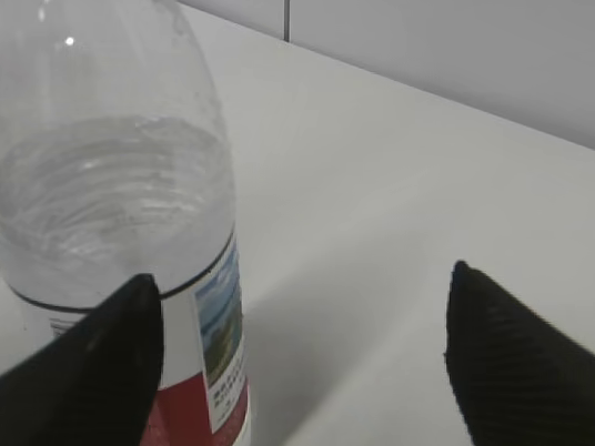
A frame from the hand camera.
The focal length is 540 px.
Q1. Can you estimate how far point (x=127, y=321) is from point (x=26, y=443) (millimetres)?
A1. It comes to 34 mm.

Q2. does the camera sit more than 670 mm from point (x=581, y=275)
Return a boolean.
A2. false

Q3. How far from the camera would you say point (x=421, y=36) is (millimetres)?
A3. Roughly 476 mm.

